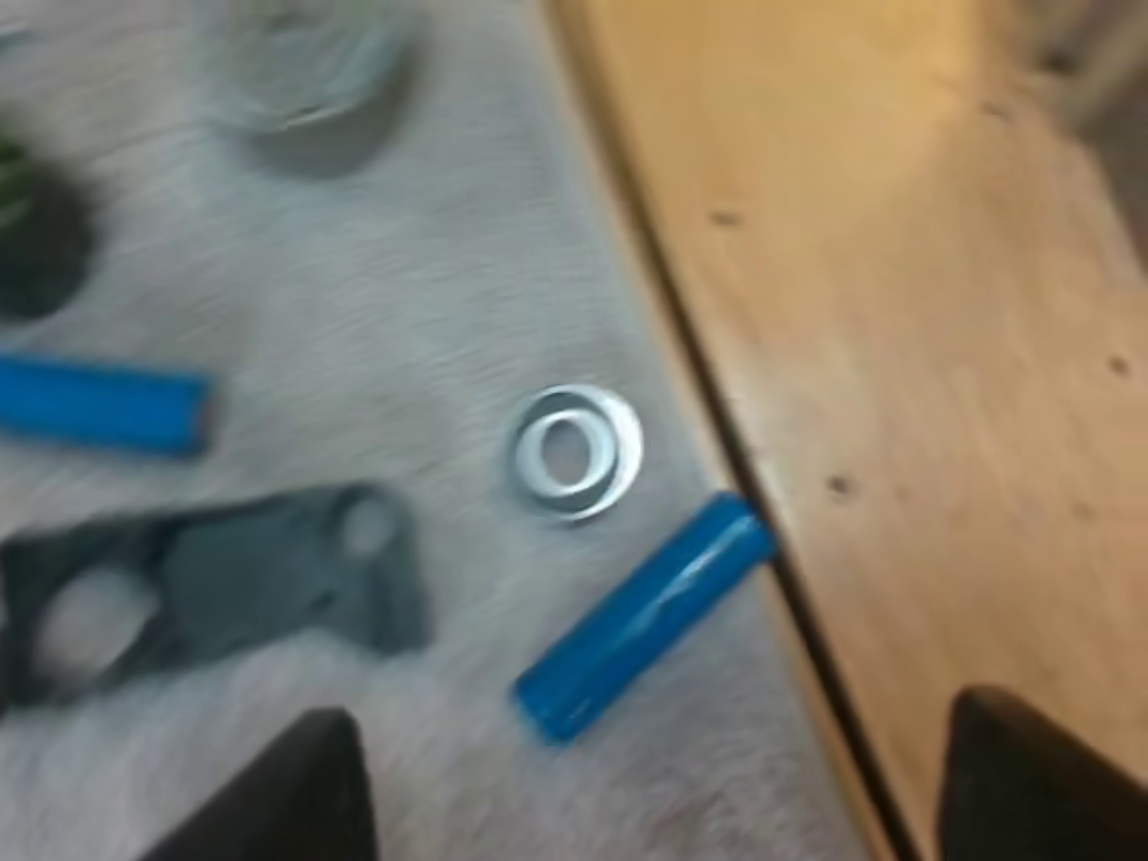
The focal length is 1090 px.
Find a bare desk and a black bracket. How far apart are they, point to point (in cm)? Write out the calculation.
Bare desk: pixel (933, 359), depth: about 24.6 cm
Black bracket: pixel (200, 582), depth: about 23.8 cm
Difference across the image: about 16.9 cm
Depth difference = 24.6 - 23.8 = 0.8 cm
Total distance = sqrt(difference across the image^2 + depth difference^2) = sqrt(16.9^2 + 0.8^2) = 16.9 cm
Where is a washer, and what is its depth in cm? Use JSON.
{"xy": [574, 451], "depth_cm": 24.5}
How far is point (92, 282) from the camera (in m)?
0.26
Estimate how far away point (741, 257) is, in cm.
25.1
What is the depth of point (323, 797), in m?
0.08
